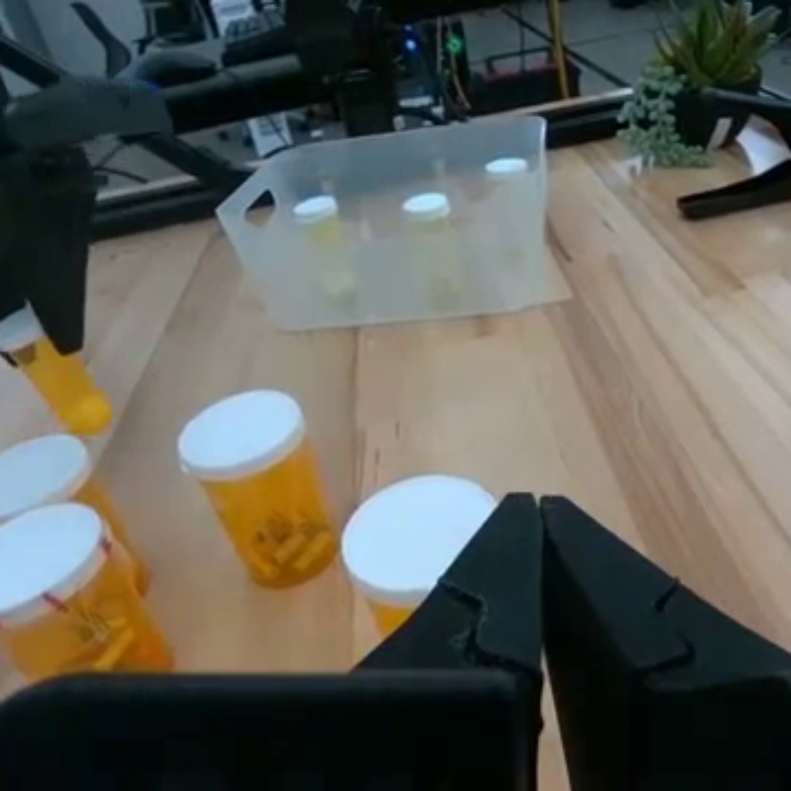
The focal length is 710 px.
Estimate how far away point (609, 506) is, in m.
0.290
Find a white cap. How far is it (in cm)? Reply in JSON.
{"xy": [420, 517], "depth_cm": 20.3}
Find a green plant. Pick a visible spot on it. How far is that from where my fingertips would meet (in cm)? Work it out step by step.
Where the fingertips would meet: at (545, 520), depth ≈ 10.9 cm
Green plant: at (717, 40), depth ≈ 56.3 cm
Forward = object depth - fingertip depth = 56.3 - 10.9 = 45.4 cm
Right of the fingertips ≈ 18.2 cm
Down from the fingertips ≈ -30.4 cm
Distance = √(forward² + right² + down²) = √(45.4² + 18.2² + (-30.4)²) = 57.6 cm
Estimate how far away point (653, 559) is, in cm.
26.4
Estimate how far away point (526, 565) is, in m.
0.080
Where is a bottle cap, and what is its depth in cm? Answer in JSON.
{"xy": [34, 473], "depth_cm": 25.4}
